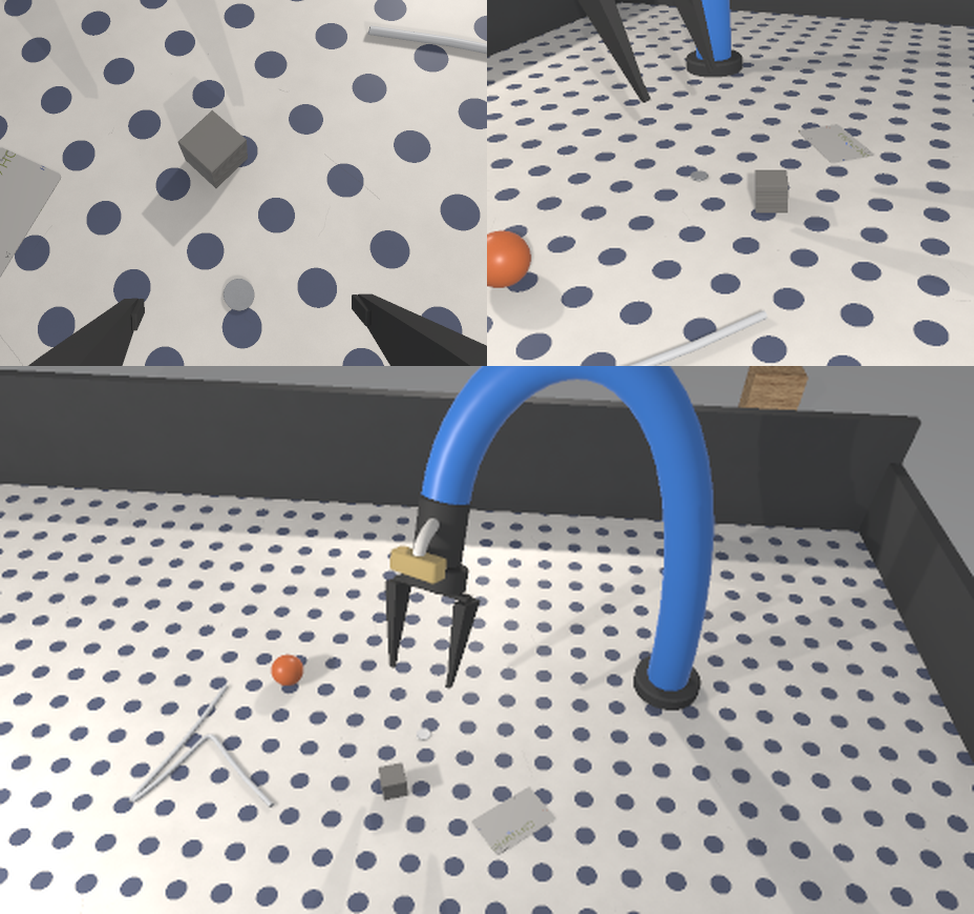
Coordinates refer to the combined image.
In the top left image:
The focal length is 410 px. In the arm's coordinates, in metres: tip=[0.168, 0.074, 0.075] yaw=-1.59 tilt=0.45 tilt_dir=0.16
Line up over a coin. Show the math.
Coin: pixel (238, 295)
Going straight down, the gripper lands at: (252, 312)
Offset right in the picture ≈ -0.007 m
Offset up in the picture ≈ 0.010 m
Picture right, in the arm's axes = (cos(yaw), sin(yaw)) = (cos(-1.59), sin(-1.59)) = (-0.019, -1.000)
Picture up, in the arm's axes = (-sin(yaw), cos(yaw)) = (1.000, -0.019)
Move = offset right × picture right + offset up × picture up = -0.007 × (-0.019, -1.000) + 0.010 × (1.000, -0.019) = (0.010, 0.007) m
Goal = tip + move = (0.168, 0.074) + (0.010, 0.007) = (0.178, 0.081) m
Length of the move = √(0.010² + 0.007²) = 0.012 m
Lined up to begin with (within 0.02 m)? 0.012 < 0.02, so yes
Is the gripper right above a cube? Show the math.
Cube: pixel (214, 148)
Going straight down, the gripper lands at: (252, 312)
Offset right in the picture ≈ -0.018 m
Offset up in the picture ≈ 0.092 m
Picture right, in the arm's axes = (cos(yaw), sin(yaw)) = (cos(-1.59), sin(-1.59)) = (-0.019, -1.000)
Picture up, in the arm's axes = (-sin(yaw), cos(yaw)) = (1.000, -0.019)
Move = offset right × picture right + offset up × picture up = -0.018 × (-0.019, -1.000) + 0.092 × (1.000, -0.019) = (0.092, 0.016) m
Goal = tip + move = (0.168, 0.074) + (0.092, 0.016) = (0.260, 0.090) m
Length of the move = √(0.092² + 0.016²) = 0.093 m
Lined up (within 0.02 m)? 0.093 ≥ 0.02, so no
